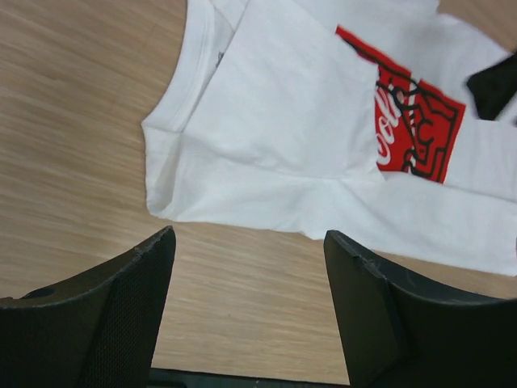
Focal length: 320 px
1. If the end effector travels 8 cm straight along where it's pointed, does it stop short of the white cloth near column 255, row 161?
yes
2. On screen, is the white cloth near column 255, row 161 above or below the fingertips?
above
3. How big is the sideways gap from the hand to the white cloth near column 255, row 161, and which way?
0.1 cm to the right
